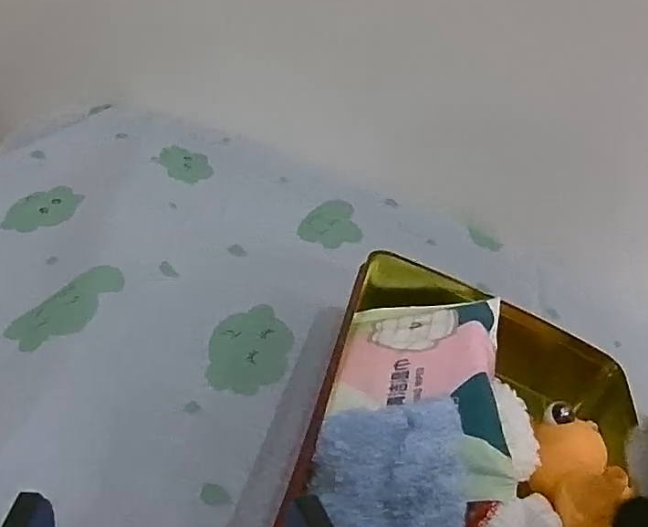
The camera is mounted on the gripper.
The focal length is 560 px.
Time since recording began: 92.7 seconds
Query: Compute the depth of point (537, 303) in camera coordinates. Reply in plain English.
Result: It's roughly 43.1 cm from the lens.
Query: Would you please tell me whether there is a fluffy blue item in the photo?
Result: Yes, there is a fluffy blue item in the photo.
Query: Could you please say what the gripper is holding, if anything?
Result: Nothing that can be seen
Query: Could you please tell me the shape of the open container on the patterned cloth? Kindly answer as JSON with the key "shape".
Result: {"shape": "rectangular with rounded corners"}
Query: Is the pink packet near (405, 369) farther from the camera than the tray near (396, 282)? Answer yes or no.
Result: no
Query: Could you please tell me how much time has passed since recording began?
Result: It has been 92.7 seconds since recording began.
